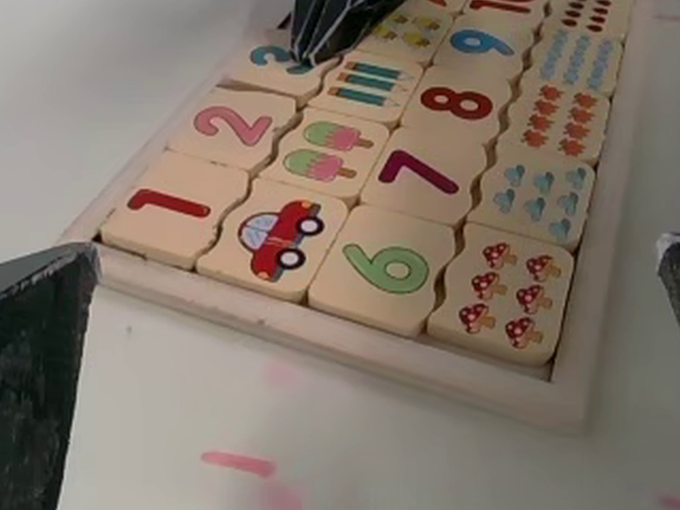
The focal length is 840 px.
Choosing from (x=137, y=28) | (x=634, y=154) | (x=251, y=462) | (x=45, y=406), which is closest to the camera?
(x=45, y=406)

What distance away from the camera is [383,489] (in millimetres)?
168

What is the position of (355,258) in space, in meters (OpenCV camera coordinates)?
(0.004, 0.001, 0.207)

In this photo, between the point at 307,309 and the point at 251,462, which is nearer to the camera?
the point at 251,462

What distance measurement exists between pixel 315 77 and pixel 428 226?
73mm

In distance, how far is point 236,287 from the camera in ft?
0.66

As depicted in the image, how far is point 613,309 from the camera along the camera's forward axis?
0.20 meters

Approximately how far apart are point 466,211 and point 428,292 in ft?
0.10

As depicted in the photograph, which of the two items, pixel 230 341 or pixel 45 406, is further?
pixel 230 341

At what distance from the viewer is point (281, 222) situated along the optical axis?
0.706ft

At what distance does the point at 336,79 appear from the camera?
0.26 metres

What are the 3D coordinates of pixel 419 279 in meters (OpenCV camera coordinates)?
(0.019, 0.006, 0.202)

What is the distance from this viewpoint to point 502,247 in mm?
210

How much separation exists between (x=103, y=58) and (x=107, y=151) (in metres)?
0.05

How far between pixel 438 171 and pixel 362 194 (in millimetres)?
23

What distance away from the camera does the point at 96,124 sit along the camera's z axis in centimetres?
25.0

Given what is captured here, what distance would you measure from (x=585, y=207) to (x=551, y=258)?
2.3 cm

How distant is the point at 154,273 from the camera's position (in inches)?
8.07

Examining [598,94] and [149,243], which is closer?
[149,243]

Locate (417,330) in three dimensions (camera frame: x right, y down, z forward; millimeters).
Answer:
(18, 17, 194)

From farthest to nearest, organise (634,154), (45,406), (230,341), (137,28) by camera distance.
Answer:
(137,28) → (634,154) → (230,341) → (45,406)

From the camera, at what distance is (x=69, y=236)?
0.21 m
